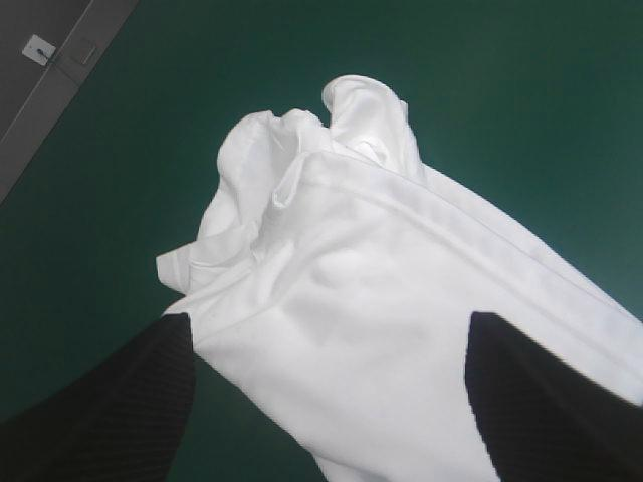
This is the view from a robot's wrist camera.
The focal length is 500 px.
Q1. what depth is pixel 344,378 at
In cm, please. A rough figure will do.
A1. 27

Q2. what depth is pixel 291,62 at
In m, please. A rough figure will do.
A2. 0.42

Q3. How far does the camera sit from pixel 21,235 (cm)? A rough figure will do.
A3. 53

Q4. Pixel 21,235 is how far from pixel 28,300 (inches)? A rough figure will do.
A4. 3

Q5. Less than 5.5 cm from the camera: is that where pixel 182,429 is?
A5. no

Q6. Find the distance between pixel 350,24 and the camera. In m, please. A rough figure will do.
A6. 0.40

